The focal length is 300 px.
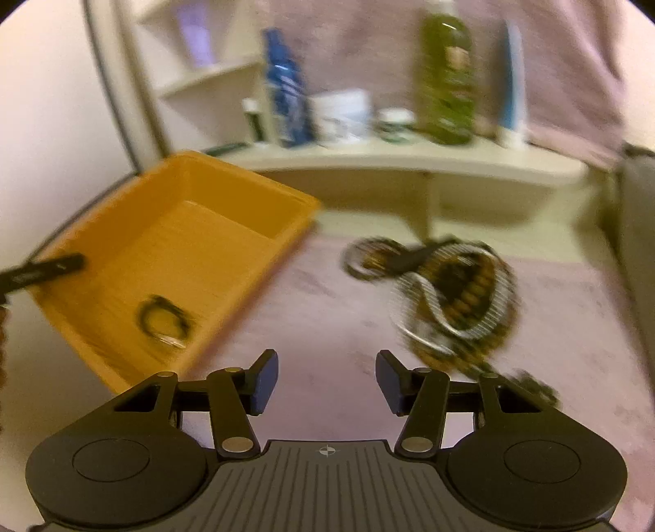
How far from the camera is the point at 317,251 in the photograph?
341 millimetres

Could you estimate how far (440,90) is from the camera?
23.4cm

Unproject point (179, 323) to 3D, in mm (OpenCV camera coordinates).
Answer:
(-142, 43, 270)

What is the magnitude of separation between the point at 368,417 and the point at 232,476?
16.2 cm

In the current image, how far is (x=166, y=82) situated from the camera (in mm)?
323

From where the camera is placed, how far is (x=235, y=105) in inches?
15.68

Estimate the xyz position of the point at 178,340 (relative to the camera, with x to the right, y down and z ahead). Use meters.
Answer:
(-0.137, 0.057, 0.257)

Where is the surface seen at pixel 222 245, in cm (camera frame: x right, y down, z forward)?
(-12.6, -4.1, 35.9)

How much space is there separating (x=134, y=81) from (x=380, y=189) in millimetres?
497

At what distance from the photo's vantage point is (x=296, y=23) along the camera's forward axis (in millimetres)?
268

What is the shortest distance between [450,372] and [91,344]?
29.0 centimetres

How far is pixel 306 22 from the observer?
0.26 m

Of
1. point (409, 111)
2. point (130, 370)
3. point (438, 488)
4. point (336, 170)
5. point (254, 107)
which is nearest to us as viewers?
point (438, 488)

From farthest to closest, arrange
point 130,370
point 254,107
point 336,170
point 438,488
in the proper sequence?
point 336,170 → point 254,107 → point 130,370 → point 438,488

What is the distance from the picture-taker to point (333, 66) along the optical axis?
29.3cm

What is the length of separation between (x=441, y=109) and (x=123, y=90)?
1.786 ft

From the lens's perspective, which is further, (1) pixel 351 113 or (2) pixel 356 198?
(2) pixel 356 198

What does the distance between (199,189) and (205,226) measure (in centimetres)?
5.5

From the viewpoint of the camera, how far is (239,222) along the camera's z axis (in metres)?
0.38

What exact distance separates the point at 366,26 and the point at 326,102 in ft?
0.35

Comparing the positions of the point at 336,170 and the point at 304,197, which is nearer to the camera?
the point at 304,197

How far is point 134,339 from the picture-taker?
26.0 cm

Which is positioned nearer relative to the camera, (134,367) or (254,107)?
(134,367)
